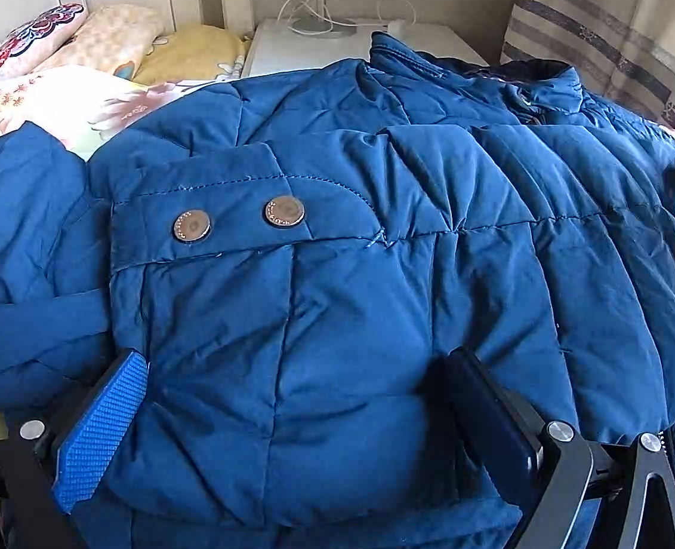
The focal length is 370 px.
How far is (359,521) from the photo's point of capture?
8.9 centimetres

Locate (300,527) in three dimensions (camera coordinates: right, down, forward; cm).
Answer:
(-0.8, 7.3, 8.7)

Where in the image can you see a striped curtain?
[620, 7]

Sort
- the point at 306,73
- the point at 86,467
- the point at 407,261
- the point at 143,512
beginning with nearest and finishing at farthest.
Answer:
1. the point at 86,467
2. the point at 143,512
3. the point at 407,261
4. the point at 306,73

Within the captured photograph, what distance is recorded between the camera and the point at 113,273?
11.4 centimetres

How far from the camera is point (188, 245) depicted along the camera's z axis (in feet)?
0.395

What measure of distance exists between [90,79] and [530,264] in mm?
345

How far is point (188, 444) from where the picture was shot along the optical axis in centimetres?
9.3

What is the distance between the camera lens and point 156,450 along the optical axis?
0.091 meters

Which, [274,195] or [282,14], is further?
[282,14]

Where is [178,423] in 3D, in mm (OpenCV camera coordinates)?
(-46, 45, 96)

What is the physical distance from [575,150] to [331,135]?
135 millimetres

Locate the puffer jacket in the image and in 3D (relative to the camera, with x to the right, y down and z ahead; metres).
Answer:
[351, 228], at (0.005, -0.016, 0.127)

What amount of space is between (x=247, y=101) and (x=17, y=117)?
0.193m

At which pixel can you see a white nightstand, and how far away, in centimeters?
(304, 43), 65.6 centimeters

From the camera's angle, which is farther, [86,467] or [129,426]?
[129,426]

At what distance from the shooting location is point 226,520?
8.6 centimetres

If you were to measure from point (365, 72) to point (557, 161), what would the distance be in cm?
14.3

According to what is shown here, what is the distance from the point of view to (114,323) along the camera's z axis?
0.108 m

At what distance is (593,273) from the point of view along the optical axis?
0.418 feet
